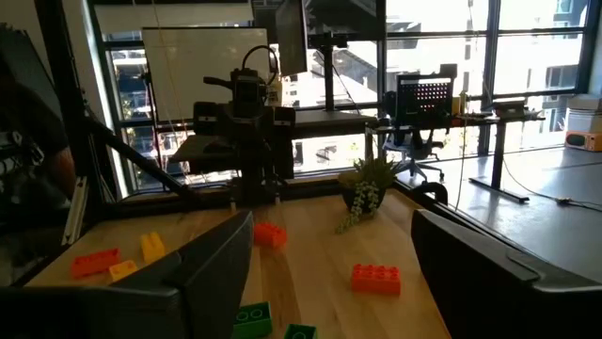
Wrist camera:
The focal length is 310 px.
In a horizontally flipped copy of this photo, which side of the red-orange block at (374,279) would the green block at (254,316) be on: right or left?

Right

Would moving the gripper left in the camera's view bring it closer to the green block at (254,316)?

Yes

